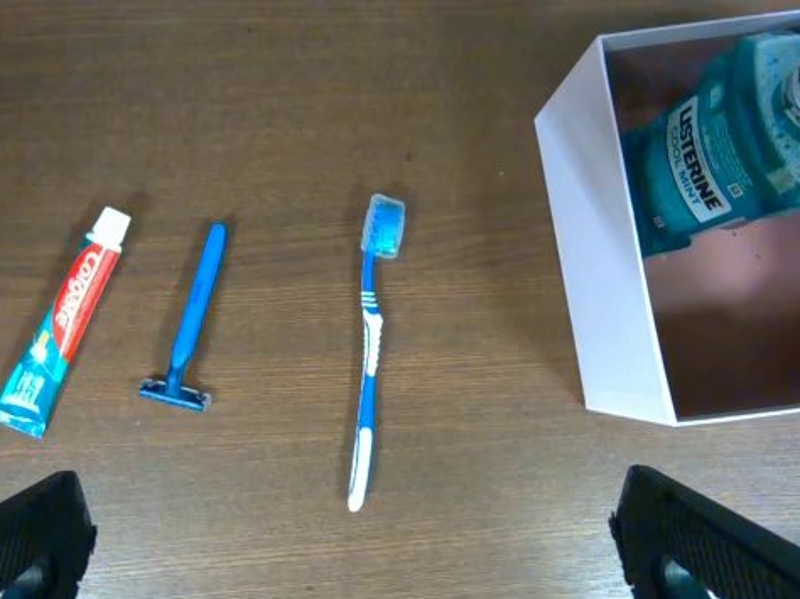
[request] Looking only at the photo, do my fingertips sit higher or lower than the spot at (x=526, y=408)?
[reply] Lower
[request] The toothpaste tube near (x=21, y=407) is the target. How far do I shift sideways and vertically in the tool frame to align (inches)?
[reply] Left: 7.8 inches; down: 4.8 inches
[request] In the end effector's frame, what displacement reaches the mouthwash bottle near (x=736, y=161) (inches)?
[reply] Right: 6.3 inches; up: 1.0 inches; forward: 6.4 inches
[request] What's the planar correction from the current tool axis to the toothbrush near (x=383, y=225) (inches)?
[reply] Right: 0.6 inches; down: 1.2 inches
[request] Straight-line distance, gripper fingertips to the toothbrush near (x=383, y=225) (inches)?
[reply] 9.9 inches
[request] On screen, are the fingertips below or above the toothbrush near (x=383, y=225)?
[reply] Below
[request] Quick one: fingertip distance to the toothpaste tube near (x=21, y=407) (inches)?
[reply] 11.8 inches
